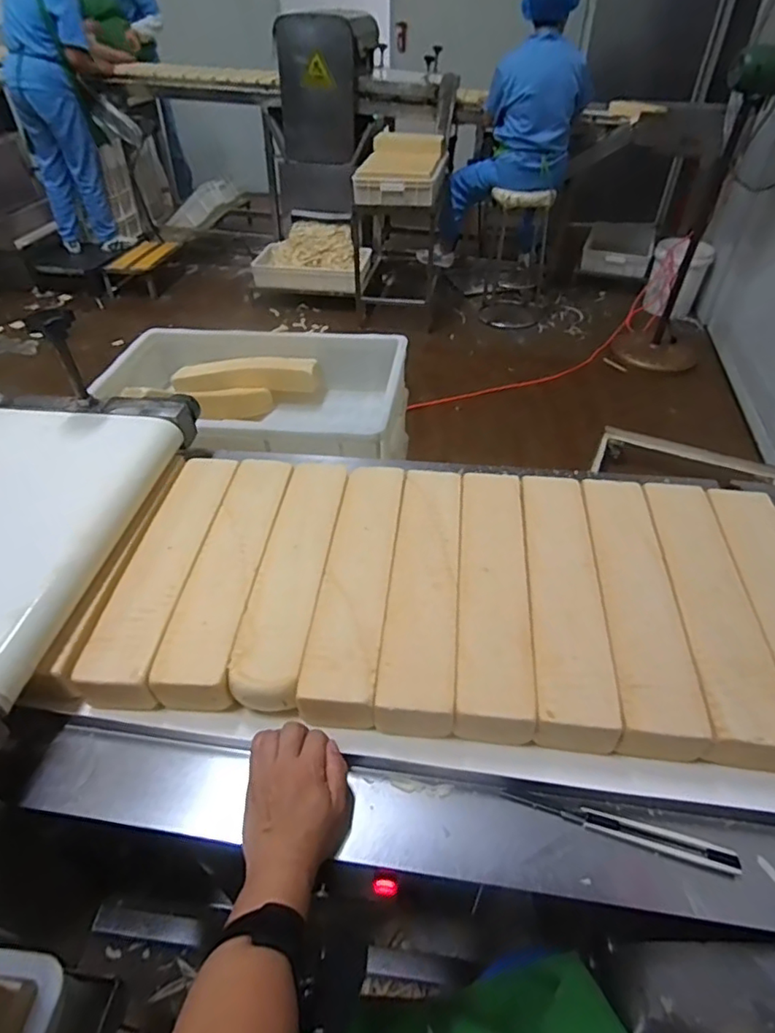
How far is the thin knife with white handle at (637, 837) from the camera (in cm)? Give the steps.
Opposite edges: (503, 793), (741, 868)
Real span ~ 21.9 cm
Apparent span = sqrt((741 - 503)**2 + (868 - 793)**2) = 250 px
Focal length ~ 570 px
Distance = focal length * real span / apparent span = 570 * 21.9 / 250 = 49.9 cm
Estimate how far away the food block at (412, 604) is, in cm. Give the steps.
Opposite edges: (432, 472), (412, 736)
Real span ~ 31.2 cm
Apparent span = sqrt((432 - 412)**2 + (736 - 472)**2) = 265 px
Distance = focal length * real span / apparent span = 570 * 31.2 / 265 = 67.1 cm
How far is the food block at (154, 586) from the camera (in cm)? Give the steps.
Opposite edges: (192, 460), (109, 709)
Real span ~ 32.3 cm
Apparent span = sqrt((192 - 109)**2 + (709 - 460)**2) = 262 px
Distance = focal length * real span / apparent span = 570 * 32.3 / 262 = 70.3 cm
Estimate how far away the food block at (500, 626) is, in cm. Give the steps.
Opposite edges: (495, 474), (495, 743)
Real span ~ 31.7 cm
Apparent span = 743 - 474 = 269 px
Distance = focal length * real span / apparent span = 570 * 31.7 / 269 = 67.2 cm
